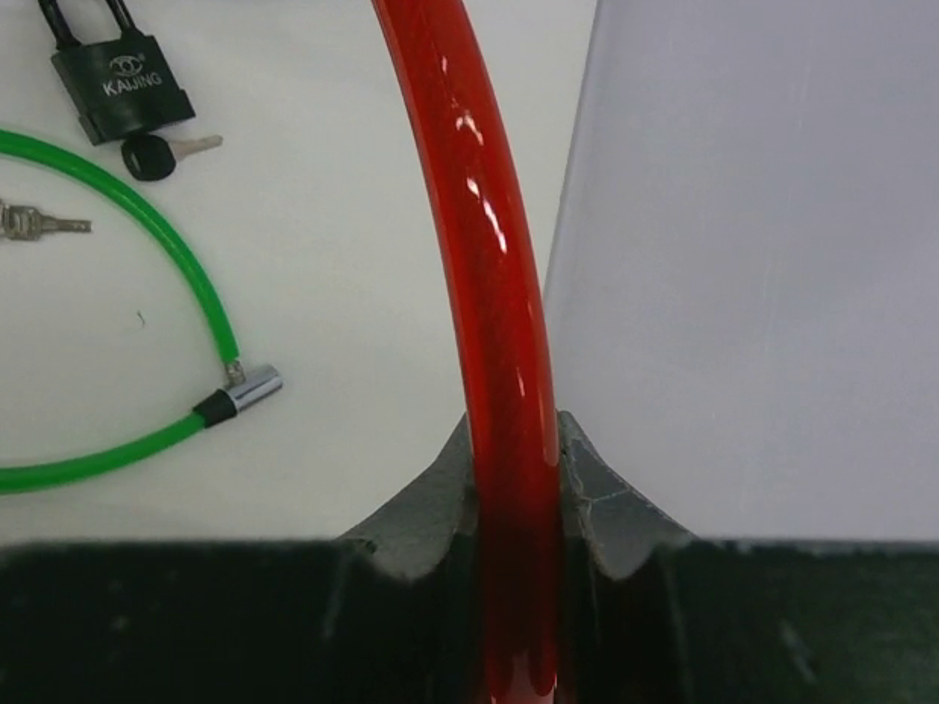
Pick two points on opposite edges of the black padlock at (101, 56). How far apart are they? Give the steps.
Physical size ~ 5.2 cm
Endpoints: (59, 77), (150, 34)
Size in the image = sqrt((150 - 59)**2 + (77 - 34)**2) = 101 px
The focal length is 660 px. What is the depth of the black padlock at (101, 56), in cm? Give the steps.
Distance from the camera = focal length * physical size / size in the image = 660 * 5.2 / 101 = 34.0 cm
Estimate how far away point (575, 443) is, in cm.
11.8
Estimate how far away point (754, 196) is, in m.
0.628
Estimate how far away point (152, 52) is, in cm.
36.7
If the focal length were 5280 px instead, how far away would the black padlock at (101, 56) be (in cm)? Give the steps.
Distance from the camera = focal length * physical size / size in the image = 5280 * 5.2 / 101 = 271.8 cm
